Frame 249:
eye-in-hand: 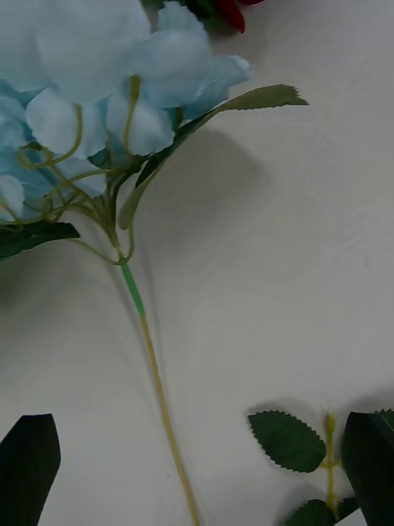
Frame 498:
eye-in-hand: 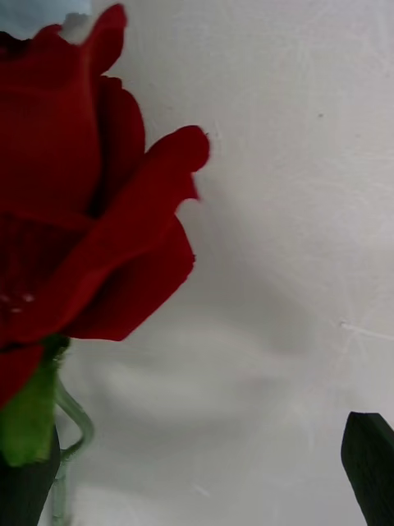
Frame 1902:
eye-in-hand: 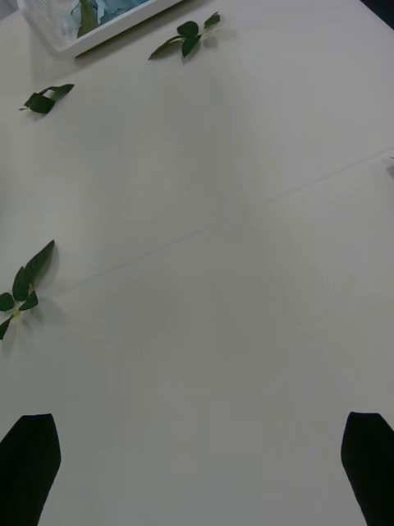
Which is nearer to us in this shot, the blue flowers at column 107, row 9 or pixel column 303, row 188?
pixel column 303, row 188
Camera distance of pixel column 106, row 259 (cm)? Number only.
45.3
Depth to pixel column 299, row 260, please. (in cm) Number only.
37.1
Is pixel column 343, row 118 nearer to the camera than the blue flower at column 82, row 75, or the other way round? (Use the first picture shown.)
blue flower at column 82, row 75
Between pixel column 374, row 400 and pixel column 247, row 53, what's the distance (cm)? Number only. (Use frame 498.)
13.2
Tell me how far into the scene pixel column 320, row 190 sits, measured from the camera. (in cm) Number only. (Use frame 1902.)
39.8
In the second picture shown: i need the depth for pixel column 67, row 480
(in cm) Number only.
14.6
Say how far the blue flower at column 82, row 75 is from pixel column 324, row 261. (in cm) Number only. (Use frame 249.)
15.6
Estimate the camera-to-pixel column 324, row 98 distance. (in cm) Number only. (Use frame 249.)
19.8
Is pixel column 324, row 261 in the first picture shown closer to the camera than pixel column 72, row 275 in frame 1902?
Yep.
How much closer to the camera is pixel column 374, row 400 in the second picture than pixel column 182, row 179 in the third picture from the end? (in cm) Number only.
6.7
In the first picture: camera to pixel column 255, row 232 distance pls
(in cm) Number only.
19.3
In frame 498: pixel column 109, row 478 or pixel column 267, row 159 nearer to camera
pixel column 267, row 159
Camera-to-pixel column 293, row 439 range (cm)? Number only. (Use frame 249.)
18.4
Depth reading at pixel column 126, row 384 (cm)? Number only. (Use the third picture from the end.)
18.8
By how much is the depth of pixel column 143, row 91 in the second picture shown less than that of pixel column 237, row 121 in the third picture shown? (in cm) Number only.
39.2
